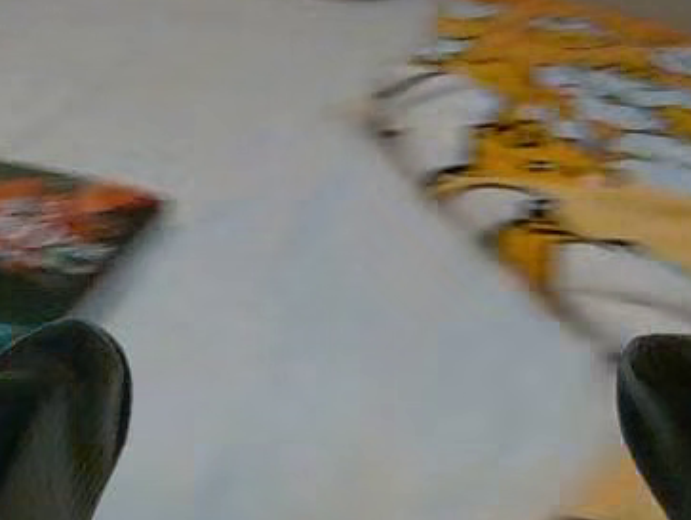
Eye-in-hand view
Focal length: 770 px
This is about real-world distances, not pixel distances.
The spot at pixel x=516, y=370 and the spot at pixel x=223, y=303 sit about 15.2 cm from each other.
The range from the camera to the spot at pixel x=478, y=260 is 47.8 cm.
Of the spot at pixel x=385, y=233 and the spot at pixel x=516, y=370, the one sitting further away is the spot at pixel x=385, y=233.
